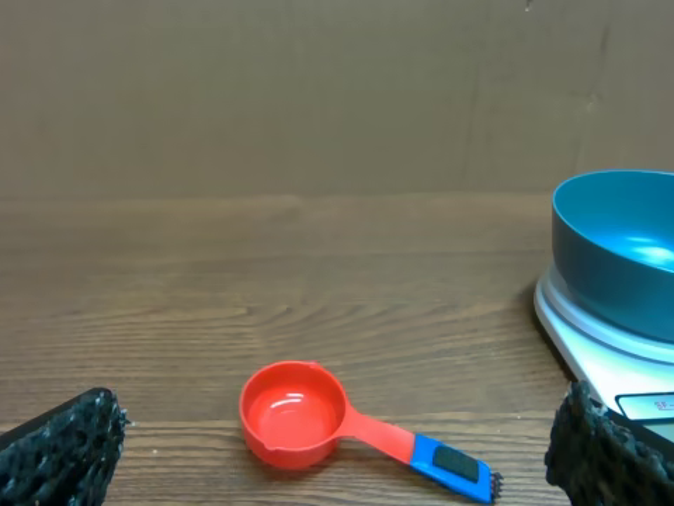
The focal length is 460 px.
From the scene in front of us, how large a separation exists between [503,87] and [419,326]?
343 mm

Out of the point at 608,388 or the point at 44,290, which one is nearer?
the point at 608,388

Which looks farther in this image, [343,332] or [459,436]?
[343,332]

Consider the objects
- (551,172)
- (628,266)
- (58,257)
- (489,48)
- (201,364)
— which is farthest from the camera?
(551,172)

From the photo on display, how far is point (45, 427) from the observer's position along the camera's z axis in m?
0.074

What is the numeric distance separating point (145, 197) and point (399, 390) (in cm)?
46.2

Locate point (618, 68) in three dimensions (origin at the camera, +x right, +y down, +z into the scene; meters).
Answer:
(0.337, -0.221, 0.536)

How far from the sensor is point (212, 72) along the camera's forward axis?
54.4cm

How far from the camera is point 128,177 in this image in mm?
609

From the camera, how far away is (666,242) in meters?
0.375

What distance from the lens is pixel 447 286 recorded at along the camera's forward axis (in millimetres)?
420

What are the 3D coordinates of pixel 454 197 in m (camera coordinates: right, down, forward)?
(0.153, -0.072, 0.593)

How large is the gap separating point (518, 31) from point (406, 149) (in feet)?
0.603

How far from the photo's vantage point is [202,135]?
1.909 feet

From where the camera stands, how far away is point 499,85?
547 millimetres

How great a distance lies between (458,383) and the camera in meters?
0.317

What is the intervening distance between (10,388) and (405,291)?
0.314 meters
